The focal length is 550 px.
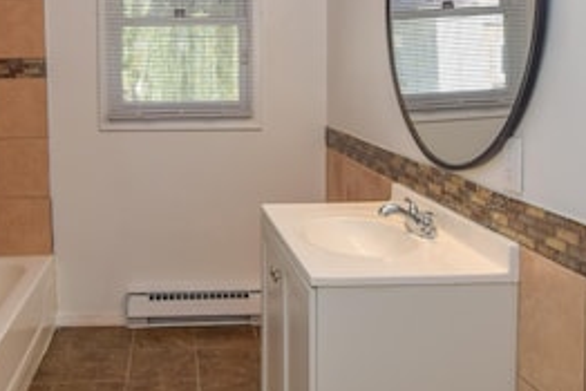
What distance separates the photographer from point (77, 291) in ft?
9.19

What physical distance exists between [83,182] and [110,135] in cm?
28

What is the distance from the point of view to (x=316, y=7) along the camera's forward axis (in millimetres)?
2747

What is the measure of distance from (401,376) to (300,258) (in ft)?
1.09

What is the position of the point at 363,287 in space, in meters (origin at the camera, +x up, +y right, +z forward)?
(-0.19, 0.14, 1.36)

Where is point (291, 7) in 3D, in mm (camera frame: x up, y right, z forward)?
(960, -18, 2726)

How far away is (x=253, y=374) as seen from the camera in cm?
257

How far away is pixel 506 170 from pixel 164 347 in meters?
1.88

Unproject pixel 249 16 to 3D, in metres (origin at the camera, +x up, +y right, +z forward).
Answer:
(0.92, -0.23, 2.72)

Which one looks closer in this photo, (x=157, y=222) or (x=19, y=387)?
(x=19, y=387)

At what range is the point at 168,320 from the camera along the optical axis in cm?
290

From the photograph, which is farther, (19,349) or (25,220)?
(25,220)

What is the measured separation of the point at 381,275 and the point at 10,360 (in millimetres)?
1530

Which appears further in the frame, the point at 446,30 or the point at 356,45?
the point at 356,45

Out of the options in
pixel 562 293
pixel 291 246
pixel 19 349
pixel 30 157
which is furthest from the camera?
pixel 30 157

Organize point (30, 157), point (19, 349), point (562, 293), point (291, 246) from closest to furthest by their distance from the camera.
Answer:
point (562, 293) → point (291, 246) → point (19, 349) → point (30, 157)

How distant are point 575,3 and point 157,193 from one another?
211 cm

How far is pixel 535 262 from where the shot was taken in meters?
1.35

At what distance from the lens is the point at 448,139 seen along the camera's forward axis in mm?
1606

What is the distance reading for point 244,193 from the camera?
2.89 meters

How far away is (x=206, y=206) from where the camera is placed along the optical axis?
9.39ft

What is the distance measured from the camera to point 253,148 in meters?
2.84

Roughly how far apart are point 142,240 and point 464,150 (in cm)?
181
